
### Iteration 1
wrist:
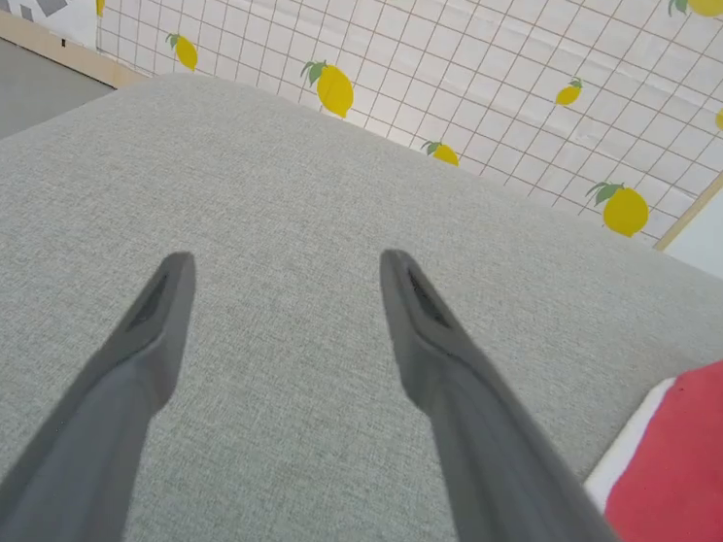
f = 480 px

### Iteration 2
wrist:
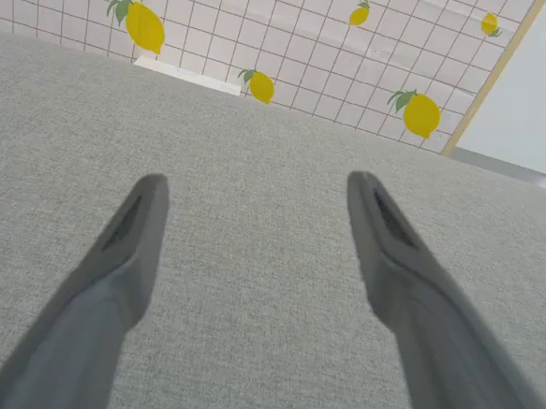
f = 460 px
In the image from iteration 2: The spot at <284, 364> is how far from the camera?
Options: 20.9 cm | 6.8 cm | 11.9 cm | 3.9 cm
20.9 cm
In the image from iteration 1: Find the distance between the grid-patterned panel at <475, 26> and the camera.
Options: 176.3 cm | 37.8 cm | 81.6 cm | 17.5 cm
81.6 cm
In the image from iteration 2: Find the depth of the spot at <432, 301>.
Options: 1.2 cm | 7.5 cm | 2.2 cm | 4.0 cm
7.5 cm
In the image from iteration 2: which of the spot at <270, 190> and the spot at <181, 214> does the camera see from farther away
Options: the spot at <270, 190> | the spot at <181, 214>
the spot at <270, 190>
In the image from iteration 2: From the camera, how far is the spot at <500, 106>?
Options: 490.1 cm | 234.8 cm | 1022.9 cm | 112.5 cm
112.5 cm
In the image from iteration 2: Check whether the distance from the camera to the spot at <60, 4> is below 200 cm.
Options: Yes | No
Yes
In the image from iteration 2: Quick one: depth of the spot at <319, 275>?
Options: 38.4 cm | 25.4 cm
25.4 cm
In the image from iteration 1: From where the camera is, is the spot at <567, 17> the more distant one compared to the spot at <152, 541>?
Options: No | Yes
Yes
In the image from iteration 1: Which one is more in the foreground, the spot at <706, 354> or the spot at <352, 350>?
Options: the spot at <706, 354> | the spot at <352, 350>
the spot at <352, 350>
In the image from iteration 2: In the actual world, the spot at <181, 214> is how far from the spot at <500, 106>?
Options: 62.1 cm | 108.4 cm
108.4 cm
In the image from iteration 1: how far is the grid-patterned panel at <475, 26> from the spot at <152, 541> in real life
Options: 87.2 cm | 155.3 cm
87.2 cm
